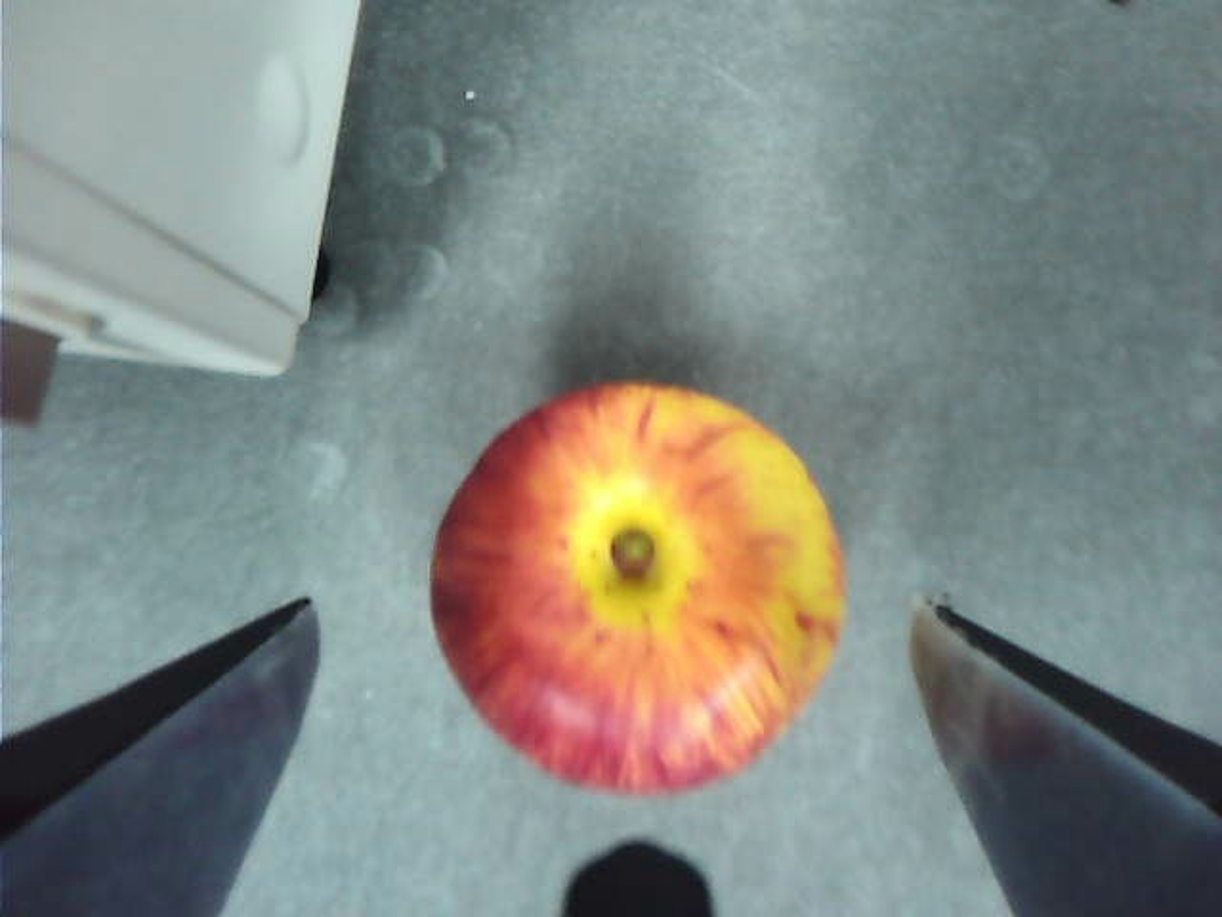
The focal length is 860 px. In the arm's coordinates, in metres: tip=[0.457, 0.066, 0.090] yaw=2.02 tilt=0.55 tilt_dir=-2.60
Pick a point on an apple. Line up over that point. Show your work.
Apple: pixel (636, 579)
Where the gripper would land: (628, 621)
Offset right in the image ≈ 0.001 m
Offset up in the image ≈ 0.007 m
Image right, in the arm's axes = (cos(yaw), sin(yaw)) = (cos(2.02), sin(2.02)) = (-0.434, 0.901)
Image up, in the arm's axes = (-sin(yaw), cos(yaw)) = (-0.901, -0.434)
Move = offset right × image right + offset up × image up = 0.001 × (-0.434, 0.901) + 0.007 × (-0.901, -0.434) = (-0.007, -0.002) m
Target = tip + move = (0.457, 0.066) + (-0.007, -0.002) = (0.450, 0.064) m
Distance to move = √((-0.007)² + (-0.002)²) = 0.007 m
Lined up already (within 0.02 m)? 0.007 < 0.02, so yes
